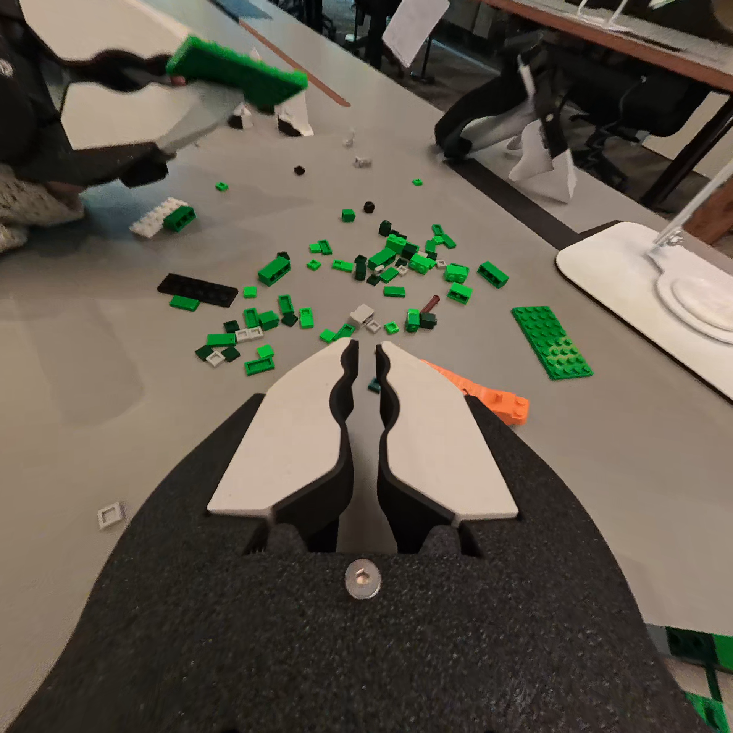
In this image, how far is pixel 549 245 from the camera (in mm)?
301

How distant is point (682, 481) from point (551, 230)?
0.250 meters

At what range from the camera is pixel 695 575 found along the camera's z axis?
0.499 ft

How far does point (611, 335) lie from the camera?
24.1 cm

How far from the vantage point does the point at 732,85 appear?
909mm

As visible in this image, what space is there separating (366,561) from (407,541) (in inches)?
4.18

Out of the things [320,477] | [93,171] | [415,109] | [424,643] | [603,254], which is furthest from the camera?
[415,109]

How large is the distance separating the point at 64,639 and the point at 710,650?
220 millimetres

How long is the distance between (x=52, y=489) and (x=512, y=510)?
0.615 ft

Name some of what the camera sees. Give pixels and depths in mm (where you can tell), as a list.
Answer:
- grey table (99, 376): 169 mm
- orange brick separator (496, 400)
- black plate (198, 289): 206 mm
- large green plate (551, 343): 221 mm

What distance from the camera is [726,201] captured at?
157.2 cm

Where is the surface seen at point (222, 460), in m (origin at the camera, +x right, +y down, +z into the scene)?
(-0.034, 0.022, 0.073)

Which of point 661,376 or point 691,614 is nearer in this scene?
point 691,614

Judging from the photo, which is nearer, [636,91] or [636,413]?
[636,413]

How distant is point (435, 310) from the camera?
23.2cm

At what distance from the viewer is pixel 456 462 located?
73 mm

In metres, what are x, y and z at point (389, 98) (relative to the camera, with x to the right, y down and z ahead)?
(0.041, -0.483, 0.554)

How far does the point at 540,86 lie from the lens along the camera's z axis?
0.969 ft
